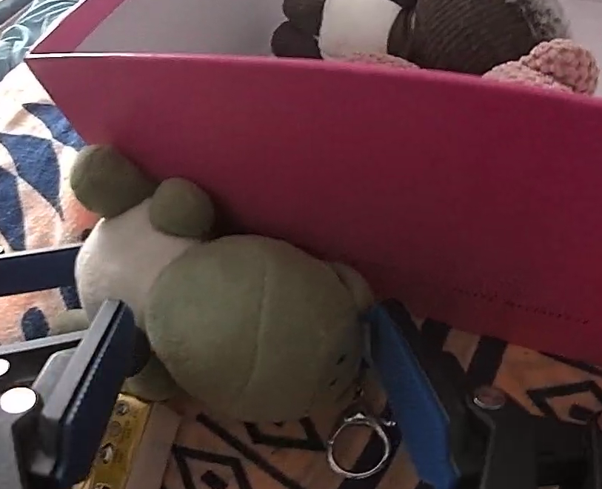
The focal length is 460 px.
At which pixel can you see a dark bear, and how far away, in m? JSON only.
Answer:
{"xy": [447, 18], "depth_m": 0.149}

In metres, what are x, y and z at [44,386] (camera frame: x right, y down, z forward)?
(-0.051, 0.030, 0.079)

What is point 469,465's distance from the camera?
0.216 ft

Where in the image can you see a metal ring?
(358, 441)

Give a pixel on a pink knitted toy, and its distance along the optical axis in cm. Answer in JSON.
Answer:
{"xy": [551, 70], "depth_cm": 11.8}

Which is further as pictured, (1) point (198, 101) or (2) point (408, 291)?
(2) point (408, 291)

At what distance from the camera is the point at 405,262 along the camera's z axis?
13.0 cm

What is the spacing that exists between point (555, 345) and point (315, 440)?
8.5cm

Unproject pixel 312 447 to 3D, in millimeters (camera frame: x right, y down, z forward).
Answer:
(5, 69, 144)

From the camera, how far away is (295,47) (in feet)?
0.728

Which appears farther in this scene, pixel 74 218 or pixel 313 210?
pixel 74 218

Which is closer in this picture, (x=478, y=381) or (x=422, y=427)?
(x=422, y=427)

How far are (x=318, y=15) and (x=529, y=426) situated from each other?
0.668 ft

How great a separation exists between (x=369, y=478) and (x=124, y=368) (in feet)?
0.283

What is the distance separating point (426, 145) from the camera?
3.33 inches

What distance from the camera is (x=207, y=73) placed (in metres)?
0.095

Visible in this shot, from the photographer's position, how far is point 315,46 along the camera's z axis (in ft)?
0.696

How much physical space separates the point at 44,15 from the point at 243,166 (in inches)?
39.11

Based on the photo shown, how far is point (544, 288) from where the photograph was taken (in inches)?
4.21

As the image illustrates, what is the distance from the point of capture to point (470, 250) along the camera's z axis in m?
0.109
